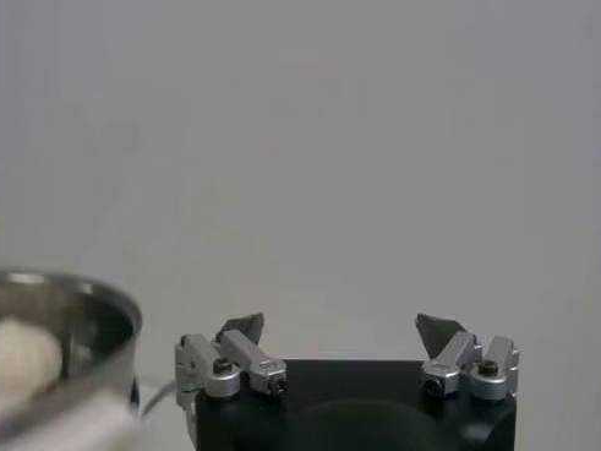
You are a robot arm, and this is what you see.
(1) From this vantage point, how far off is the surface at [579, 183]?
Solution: Approx. 38.4 centimetres.
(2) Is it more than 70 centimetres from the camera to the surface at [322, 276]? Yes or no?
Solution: No.
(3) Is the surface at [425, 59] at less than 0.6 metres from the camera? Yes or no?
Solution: Yes.
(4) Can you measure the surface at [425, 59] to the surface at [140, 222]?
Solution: Approx. 46.6 centimetres.
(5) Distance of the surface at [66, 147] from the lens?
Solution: Approx. 68.6 centimetres.
